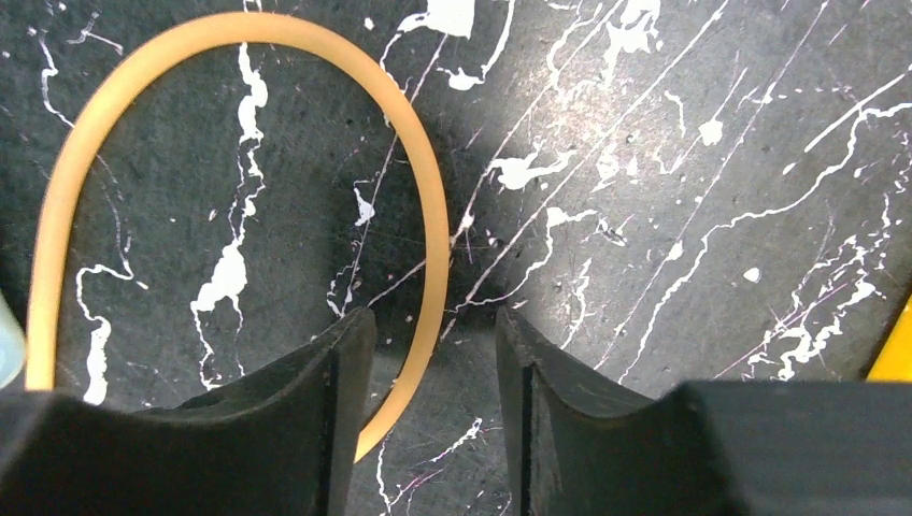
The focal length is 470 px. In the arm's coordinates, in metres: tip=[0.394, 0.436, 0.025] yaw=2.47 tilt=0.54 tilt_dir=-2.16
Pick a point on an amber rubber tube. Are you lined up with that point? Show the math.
Amber rubber tube: at (213, 31)
Going straight down, the gripper lands at: (432, 316)
Offset right in the picture ≈ -0.056 m
Offset up in the picture ≈ 0.083 m
Picture right, in the arm's axes = (cos(yaw), sin(yaw)) = (cos(2.47), sin(2.47)) = (-0.783, 0.622)
Picture up, in the arm's axes = (-sin(yaw), cos(yaw)) = (-0.622, -0.783)
Move = offset right · picture right + offset up · picture up = -0.056 · (-0.783, 0.622) + 0.083 · (-0.622, -0.783) = (-0.008, -0.100) m
Goal = tip + move = (0.394, 0.436) + (-0.008, -0.100) = (0.386, 0.336) m
Distance to move = √((-0.008)² + (-0.100)²) = 0.100 m
Lined up (within 0.02 m)? 0.100 ≥ 0.02, so no
